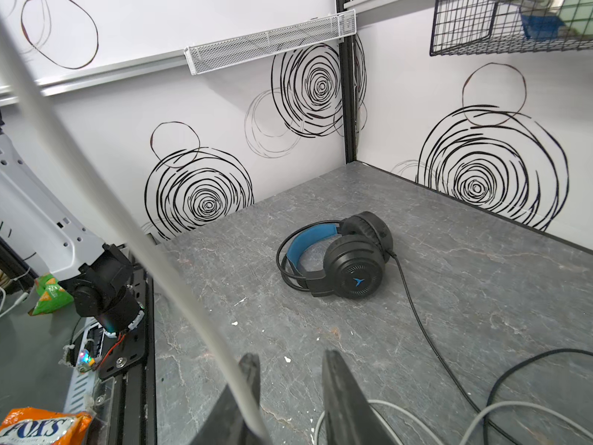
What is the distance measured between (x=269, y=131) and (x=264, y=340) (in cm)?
58.7

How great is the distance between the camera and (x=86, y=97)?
55.1 centimetres

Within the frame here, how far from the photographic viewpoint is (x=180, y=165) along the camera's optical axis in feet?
2.289

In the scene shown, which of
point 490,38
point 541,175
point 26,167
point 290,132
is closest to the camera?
point 26,167

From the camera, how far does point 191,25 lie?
1.916 feet

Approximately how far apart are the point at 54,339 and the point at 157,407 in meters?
0.298

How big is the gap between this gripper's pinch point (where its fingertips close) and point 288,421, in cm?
28.1

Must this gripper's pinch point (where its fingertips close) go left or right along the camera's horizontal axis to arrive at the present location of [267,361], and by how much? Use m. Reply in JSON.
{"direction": "left", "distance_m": 0.041}

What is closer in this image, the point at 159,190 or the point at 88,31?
the point at 88,31

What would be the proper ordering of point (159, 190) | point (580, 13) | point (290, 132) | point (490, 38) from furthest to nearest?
point (290, 132) → point (159, 190) → point (490, 38) → point (580, 13)

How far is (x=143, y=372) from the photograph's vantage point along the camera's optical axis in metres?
0.392

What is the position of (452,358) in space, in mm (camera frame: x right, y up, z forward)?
(207, -169, 338)

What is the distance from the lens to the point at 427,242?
51.4 centimetres

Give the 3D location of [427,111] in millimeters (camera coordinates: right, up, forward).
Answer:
(341, 271, 655)

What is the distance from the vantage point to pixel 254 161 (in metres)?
0.796

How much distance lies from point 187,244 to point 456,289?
1.984 ft

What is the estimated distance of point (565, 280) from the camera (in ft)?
1.315

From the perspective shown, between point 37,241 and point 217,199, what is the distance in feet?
1.542

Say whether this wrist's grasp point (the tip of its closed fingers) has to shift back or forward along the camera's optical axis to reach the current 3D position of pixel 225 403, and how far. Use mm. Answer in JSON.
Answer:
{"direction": "back", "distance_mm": 27}

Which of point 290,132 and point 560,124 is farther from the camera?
point 290,132

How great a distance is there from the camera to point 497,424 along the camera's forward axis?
27.9 centimetres

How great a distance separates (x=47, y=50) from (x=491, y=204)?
3.319 feet

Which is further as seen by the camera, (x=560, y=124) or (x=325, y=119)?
(x=325, y=119)

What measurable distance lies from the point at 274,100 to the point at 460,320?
2.249 feet

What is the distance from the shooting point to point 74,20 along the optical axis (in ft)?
1.616

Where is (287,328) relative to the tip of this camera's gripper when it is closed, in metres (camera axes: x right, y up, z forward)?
(-0.013, -0.113, 0.318)

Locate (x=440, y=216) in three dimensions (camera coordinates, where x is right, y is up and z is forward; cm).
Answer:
(32.5, 1.3, 57.3)
